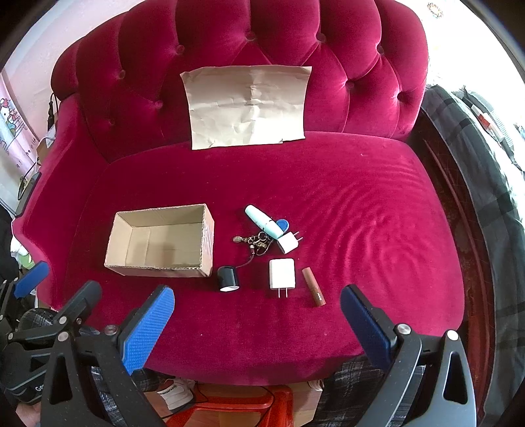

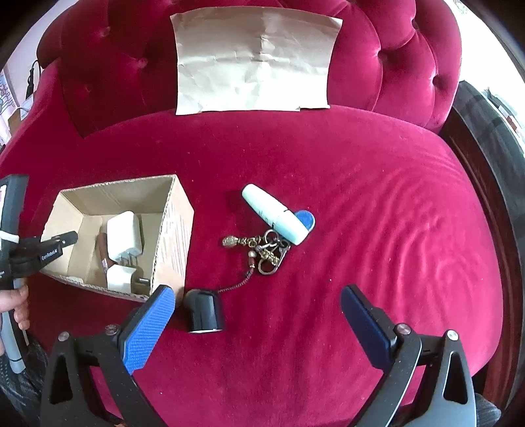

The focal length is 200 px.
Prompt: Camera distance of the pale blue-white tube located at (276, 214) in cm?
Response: about 20.9 cm

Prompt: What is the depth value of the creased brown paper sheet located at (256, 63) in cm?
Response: about 29.3 cm

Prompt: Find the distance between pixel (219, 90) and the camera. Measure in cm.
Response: about 32.5 cm

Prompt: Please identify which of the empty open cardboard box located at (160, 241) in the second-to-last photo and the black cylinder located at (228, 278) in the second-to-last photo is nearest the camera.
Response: the black cylinder

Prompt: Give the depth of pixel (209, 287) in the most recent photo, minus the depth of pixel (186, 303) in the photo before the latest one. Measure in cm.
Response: -13.3 cm

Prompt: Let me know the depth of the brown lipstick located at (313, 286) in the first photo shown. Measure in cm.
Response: about 32.5 cm

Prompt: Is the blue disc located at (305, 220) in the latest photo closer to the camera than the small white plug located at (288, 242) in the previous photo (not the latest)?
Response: yes

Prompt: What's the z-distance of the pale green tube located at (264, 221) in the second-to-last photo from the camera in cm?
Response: about 37.2 cm

